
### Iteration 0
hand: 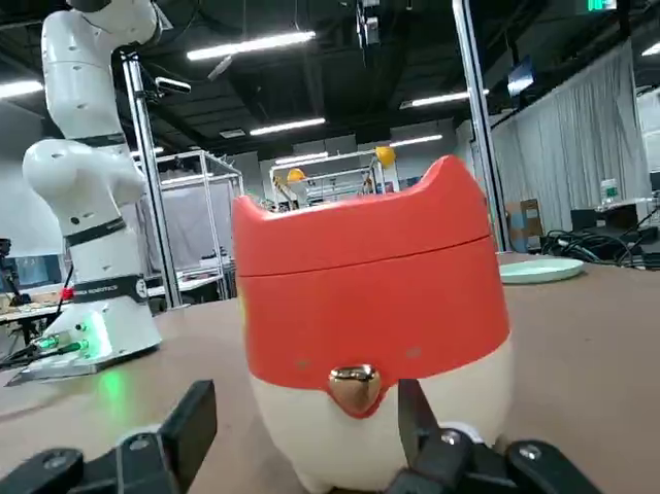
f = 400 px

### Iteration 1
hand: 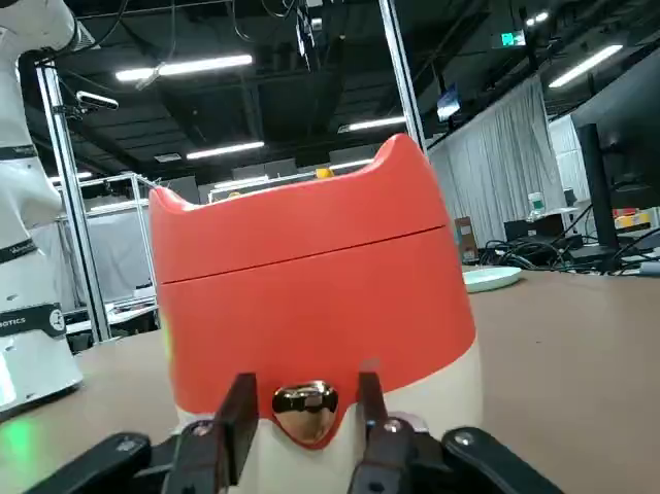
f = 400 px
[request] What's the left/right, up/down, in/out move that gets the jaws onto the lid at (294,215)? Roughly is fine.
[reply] 1 cm left, then 7 cm up, then 1 cm forward
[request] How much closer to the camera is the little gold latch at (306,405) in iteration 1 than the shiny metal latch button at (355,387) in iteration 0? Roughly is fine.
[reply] 4 cm
